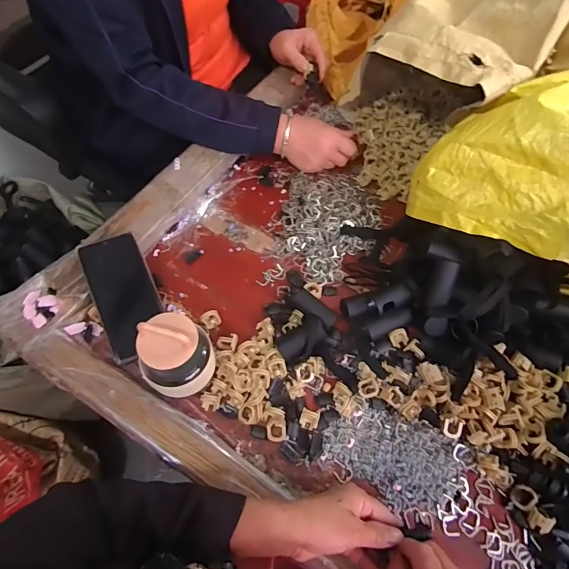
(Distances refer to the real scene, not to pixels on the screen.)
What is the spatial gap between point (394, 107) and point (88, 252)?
0.553 m

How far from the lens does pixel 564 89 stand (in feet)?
1.307

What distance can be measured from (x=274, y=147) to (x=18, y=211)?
579 mm

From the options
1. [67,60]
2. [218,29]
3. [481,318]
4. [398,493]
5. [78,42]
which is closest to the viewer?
[398,493]

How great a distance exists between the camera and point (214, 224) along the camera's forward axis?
59.5cm

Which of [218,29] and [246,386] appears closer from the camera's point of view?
[246,386]

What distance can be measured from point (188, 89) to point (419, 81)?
1.310 feet

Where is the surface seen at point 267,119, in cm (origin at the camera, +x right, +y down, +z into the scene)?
(-2.5, -25.4, 58.5)

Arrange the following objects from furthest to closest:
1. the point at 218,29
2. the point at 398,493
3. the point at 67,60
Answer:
1. the point at 218,29
2. the point at 67,60
3. the point at 398,493

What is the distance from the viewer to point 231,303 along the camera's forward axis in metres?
0.531

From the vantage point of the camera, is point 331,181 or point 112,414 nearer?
point 112,414

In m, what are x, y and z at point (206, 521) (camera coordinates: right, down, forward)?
(-0.068, 0.207, 0.332)

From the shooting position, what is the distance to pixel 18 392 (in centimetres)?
73.5

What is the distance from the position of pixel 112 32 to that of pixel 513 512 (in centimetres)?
76.9

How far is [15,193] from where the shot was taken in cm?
79.2

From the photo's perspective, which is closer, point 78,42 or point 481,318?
point 481,318

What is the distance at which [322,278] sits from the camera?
544mm

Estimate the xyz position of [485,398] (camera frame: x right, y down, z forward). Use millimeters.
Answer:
(234, 133, 444)

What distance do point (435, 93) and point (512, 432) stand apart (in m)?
0.536

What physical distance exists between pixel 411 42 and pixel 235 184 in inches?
12.53

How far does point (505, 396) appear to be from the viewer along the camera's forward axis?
0.444 meters

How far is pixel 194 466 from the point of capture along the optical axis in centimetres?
41.0

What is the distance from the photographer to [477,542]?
1.314 feet
